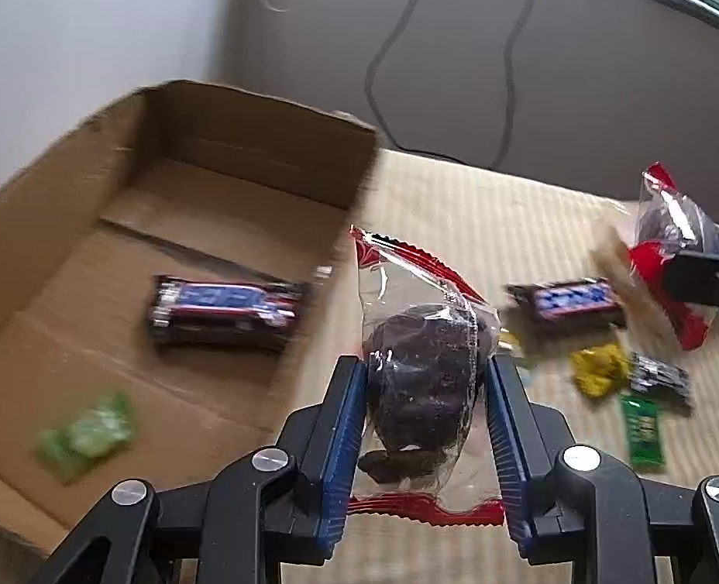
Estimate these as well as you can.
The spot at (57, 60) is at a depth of 25.7 centimeters.
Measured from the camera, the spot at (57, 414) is 18.0 centimeters away.
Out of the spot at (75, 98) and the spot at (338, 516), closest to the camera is the spot at (338, 516).
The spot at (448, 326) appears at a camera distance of 11.8 centimeters.
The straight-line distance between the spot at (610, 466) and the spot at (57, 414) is 21.3 centimeters.
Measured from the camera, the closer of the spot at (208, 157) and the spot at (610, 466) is the spot at (610, 466).
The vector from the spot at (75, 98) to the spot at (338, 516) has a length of 35.5 centimeters.
